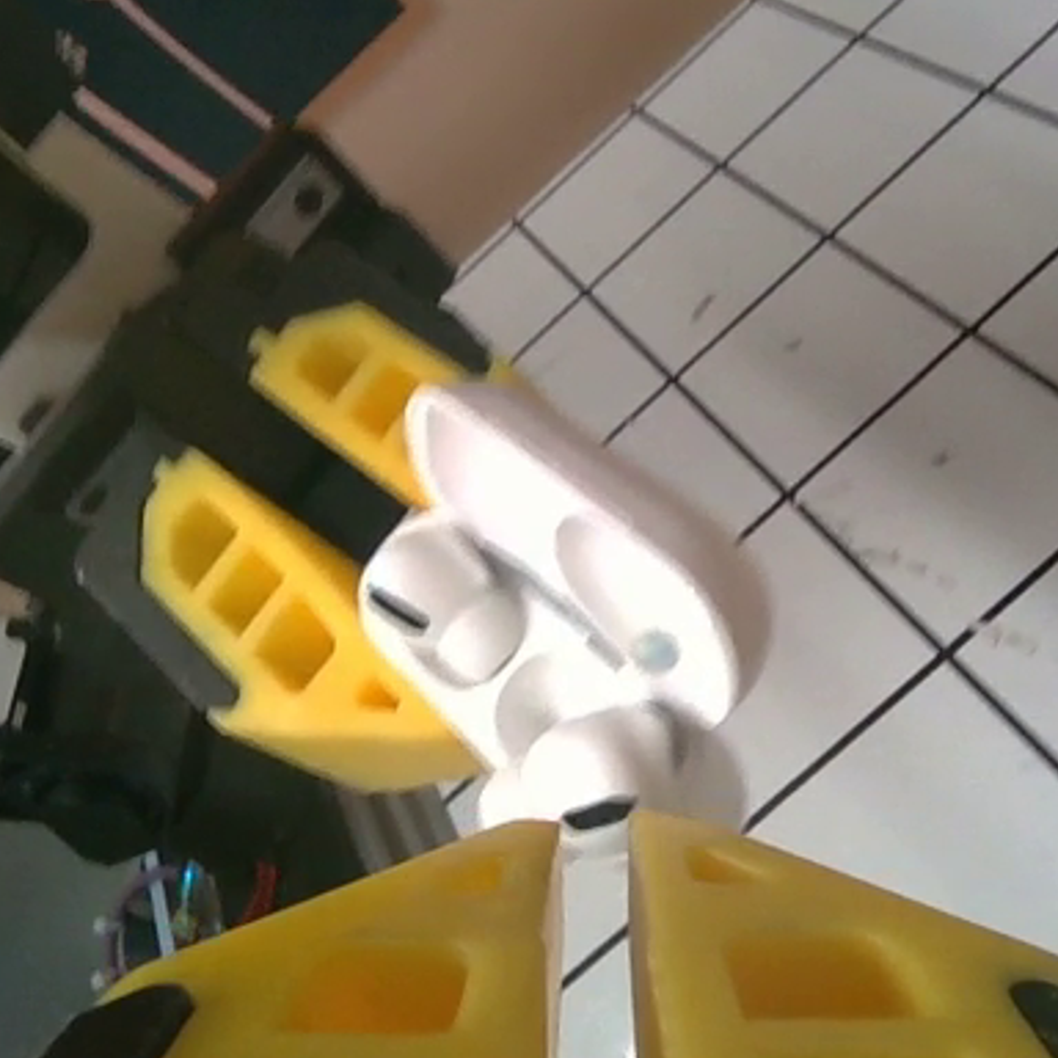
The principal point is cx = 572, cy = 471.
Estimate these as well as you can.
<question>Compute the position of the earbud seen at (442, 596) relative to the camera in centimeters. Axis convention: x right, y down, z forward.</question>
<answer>(-1.6, 1.6, 13.6)</answer>
